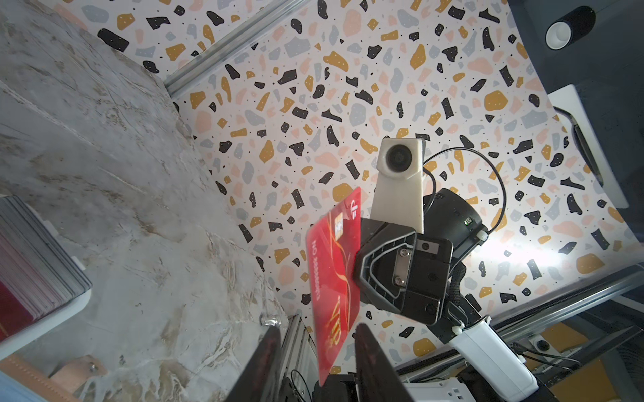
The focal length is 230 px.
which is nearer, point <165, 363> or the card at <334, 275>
the card at <334, 275>
